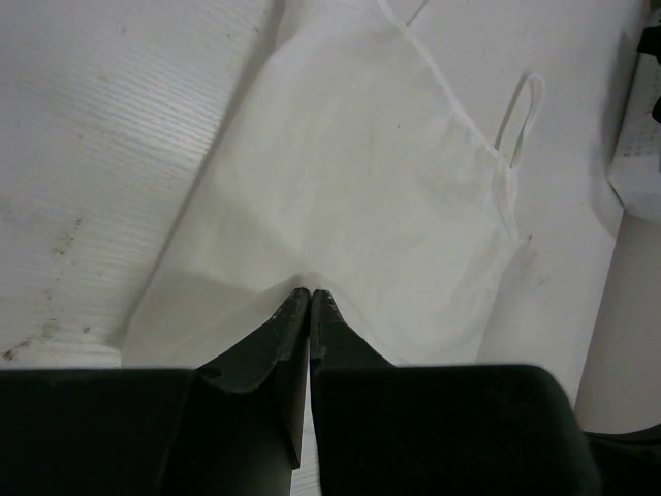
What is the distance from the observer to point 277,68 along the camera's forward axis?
20.7cm

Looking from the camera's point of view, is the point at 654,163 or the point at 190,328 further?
the point at 654,163

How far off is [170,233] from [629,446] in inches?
15.38

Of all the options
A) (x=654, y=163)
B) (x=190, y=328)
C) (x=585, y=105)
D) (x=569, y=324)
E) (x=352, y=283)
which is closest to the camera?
(x=190, y=328)

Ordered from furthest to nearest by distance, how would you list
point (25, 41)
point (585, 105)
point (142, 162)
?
point (585, 105)
point (142, 162)
point (25, 41)

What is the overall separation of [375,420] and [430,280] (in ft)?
1.037

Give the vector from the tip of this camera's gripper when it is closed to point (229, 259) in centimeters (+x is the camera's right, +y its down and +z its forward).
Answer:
(-4.3, -1.3, 5.7)

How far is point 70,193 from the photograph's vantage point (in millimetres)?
156

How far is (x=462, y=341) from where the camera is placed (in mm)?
392

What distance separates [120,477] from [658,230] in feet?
3.026

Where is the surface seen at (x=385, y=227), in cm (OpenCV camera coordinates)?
(4.4, -1.8, 28.4)

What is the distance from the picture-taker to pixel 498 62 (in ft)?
1.142

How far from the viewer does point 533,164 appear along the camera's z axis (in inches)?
16.98

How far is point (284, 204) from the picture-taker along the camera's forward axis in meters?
0.223

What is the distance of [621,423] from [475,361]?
19.35 inches

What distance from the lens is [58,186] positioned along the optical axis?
6.02 inches

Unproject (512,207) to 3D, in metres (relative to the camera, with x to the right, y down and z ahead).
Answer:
(0.196, -0.048, 0.414)

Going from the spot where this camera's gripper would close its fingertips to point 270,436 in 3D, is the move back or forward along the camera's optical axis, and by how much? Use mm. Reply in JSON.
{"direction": "back", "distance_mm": 92}

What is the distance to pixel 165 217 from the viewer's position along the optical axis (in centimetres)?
18.2

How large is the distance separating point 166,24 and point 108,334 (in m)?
0.135

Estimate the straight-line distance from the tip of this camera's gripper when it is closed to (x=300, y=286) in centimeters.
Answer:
9.2

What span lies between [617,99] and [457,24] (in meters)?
0.437

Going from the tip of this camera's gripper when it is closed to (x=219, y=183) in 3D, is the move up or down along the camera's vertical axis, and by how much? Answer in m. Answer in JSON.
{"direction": "up", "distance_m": 0.051}

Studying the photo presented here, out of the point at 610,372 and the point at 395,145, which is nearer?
the point at 395,145

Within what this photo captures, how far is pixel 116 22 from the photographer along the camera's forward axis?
0.156 meters

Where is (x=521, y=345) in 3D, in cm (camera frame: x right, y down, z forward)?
(24.6, 11.4, 49.7)

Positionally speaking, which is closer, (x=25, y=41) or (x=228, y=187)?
(x=25, y=41)
